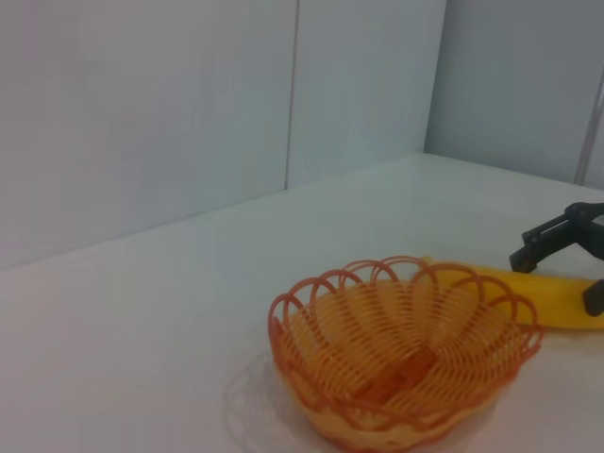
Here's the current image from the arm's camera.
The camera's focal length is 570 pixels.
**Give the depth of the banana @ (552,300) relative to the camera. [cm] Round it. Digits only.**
40

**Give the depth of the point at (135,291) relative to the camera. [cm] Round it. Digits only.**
43

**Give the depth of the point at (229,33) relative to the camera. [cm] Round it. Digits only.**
55

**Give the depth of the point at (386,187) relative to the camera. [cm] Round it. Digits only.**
73

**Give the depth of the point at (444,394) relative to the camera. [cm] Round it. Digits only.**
33

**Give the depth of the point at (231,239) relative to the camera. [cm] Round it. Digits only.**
53

